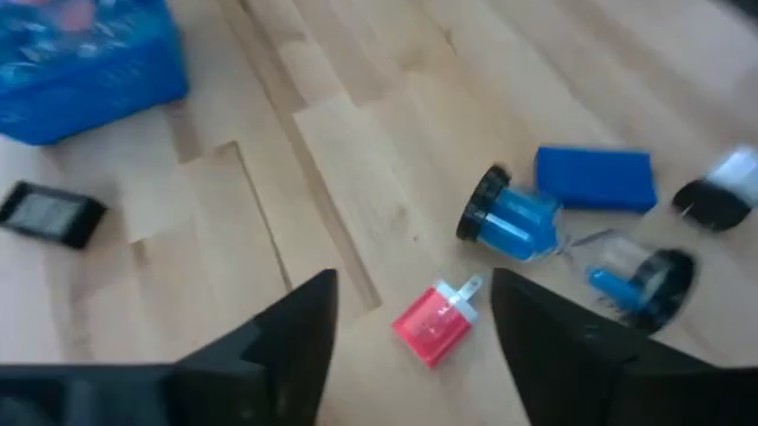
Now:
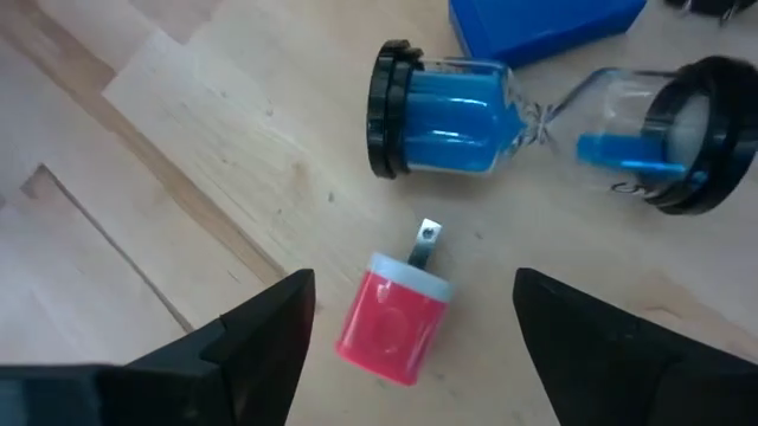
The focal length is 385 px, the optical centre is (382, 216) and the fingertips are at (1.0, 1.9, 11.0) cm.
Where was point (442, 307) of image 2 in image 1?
[469, 325]
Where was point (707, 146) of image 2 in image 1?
[658, 294]
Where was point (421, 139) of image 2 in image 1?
[493, 226]
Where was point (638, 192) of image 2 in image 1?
[614, 308]
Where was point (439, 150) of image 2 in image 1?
[501, 237]
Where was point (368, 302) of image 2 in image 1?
[426, 305]
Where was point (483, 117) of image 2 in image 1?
[535, 228]
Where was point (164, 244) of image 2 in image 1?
[293, 222]
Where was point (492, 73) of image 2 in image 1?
[549, 205]
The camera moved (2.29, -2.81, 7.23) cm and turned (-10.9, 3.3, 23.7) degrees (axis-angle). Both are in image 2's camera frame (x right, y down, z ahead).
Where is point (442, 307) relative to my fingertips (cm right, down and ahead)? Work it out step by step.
Same point in image 1: (469, 325)
Lens distortion: small
With the camera's turn undone = (469, 325) rotated by (10.9, -3.3, -23.7) degrees = (465, 213)
Disparity in y = 213 - 307 = -94 px
Pixels from centre = 213 - 216 = -3 px
Depth = (focal length * move down - pixels from centre * move ahead) / disparity = (385 * (-2.81) - (-3) * 7.23) / (-94) = (-1081.85 - (-21.69)) / (-94) = -1060.16 / (-94) = 11.3 cm
Right of the camera = (x - centre x) * depth / focal length = (442 - 382) * 11.3 / 385 = 1.8 cm
Down from the camera = (y - centre y) * depth / focal length = (307 - 216) * 11.3 / 385 = 2.7 cm
Offset = (right, down, depth) - fingertips = (1.8, 2.7, 11.3) - (1.0, 1.9, 11.0) = (0.8, 0.8, 0.3) cm
Would closing now pinch that exact spot? yes
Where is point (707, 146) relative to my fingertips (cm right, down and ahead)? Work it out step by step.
Same point in image 1: (658, 294)
Lens distortion: small
With the camera's turn undone = (658, 294) rotated by (10.9, -3.3, -23.7) degrees = (621, 112)
Disparity in x = 621 - 707 = -86 px
Pixels from centre = 621 - 382 = 239 px
Depth = (focal length * move right - pixels from centre * move ahead) / disparity = (385 * 2.29 - 239 * 7.23) / (-86) = (881.65 - 1727.97) / (-86) = -846.32 / (-86) = 9.8 cm
Right of the camera ≈ 8.4 cm
Down from the camera ≈ -1.8 cm
Offset = (right, down, depth) - fingertips = (8.4, -1.8, 9.8) - (1.0, 1.9, 11.0) = (7.4, -3.7, -1.2) cm
Would closing now pinch that exact spot? no
